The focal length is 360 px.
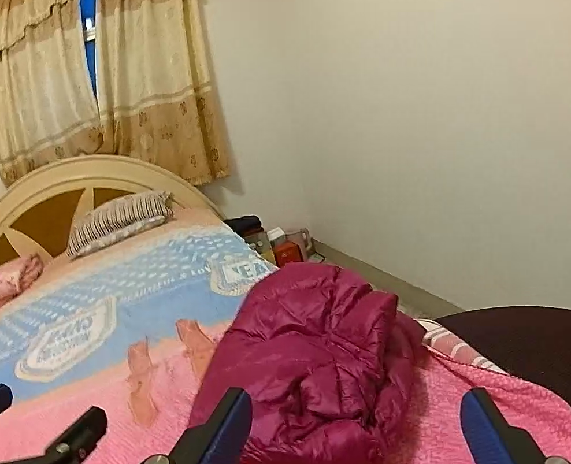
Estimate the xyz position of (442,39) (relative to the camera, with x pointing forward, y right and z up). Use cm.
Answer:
(96.8, 46.9, 66.6)

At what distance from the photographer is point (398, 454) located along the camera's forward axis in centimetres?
27.7

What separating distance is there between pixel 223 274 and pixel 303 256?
1469 mm

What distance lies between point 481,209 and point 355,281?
85.7 centimetres

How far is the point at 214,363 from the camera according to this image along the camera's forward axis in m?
0.393

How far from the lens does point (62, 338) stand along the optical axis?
74.7 centimetres

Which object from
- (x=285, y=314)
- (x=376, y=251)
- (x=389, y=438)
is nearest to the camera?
(x=389, y=438)

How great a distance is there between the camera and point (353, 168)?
1.709m

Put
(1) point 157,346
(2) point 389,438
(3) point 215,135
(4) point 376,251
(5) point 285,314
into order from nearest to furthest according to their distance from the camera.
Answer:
(2) point 389,438
(5) point 285,314
(1) point 157,346
(4) point 376,251
(3) point 215,135

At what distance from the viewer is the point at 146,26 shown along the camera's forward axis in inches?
69.68

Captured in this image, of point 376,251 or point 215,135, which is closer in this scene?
point 376,251

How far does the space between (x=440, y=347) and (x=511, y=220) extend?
76.2 centimetres

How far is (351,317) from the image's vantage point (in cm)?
37.1

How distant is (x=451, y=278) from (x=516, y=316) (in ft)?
2.987

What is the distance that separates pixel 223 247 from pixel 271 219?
47.16 inches

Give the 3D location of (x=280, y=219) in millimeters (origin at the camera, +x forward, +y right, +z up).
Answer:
(2313, -37, 79)

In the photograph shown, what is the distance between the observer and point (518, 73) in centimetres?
76.5

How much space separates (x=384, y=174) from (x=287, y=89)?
94.3 cm

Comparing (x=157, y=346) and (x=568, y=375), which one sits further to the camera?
(x=157, y=346)

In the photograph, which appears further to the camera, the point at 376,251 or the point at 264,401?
the point at 376,251

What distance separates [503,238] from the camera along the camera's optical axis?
3.264ft

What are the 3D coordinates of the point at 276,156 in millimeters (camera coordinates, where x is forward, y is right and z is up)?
(2233, -67, 482)

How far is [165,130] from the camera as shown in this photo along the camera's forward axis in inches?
76.90
